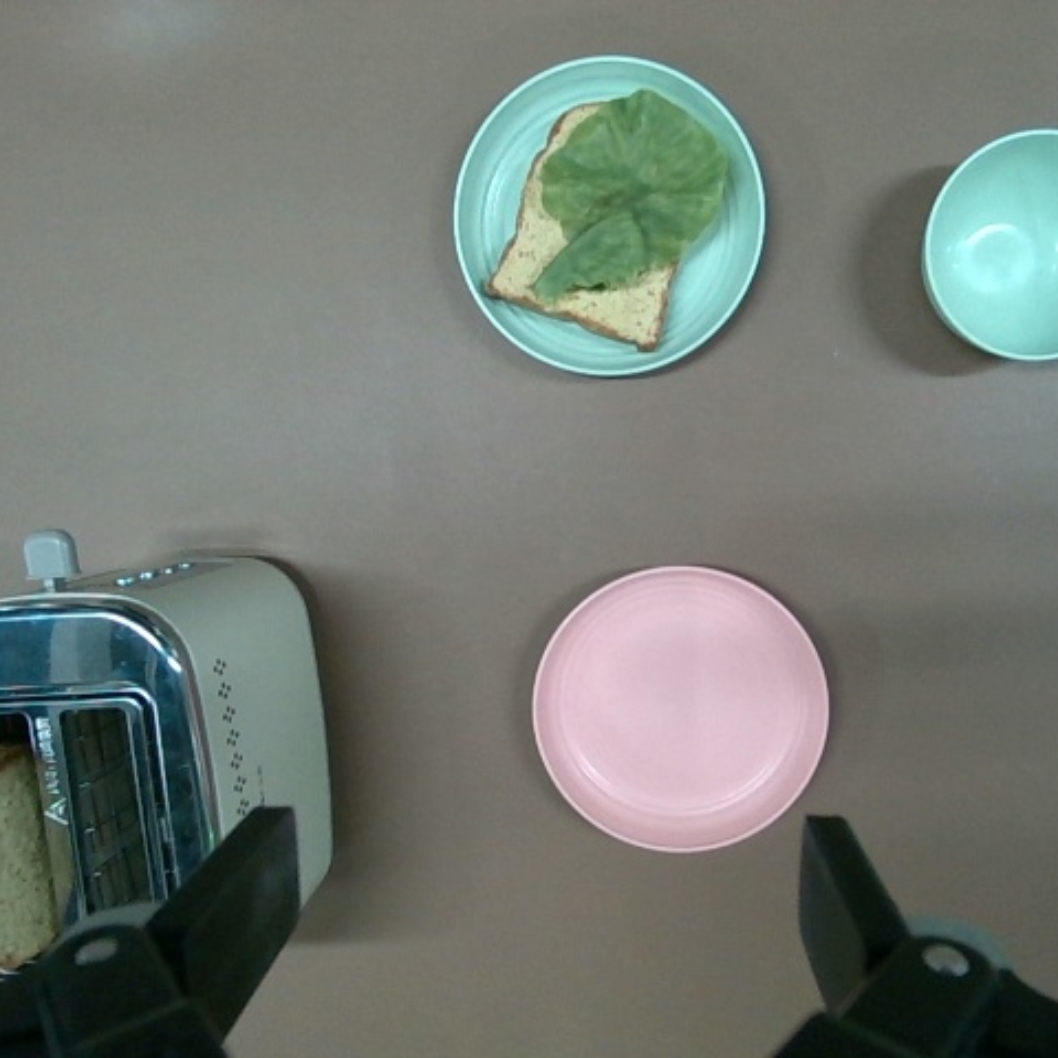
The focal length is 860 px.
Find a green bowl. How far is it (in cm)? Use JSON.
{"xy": [1039, 245], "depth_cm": 54.4}
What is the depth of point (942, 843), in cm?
60.0
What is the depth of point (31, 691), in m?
0.43
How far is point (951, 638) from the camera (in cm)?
58.6
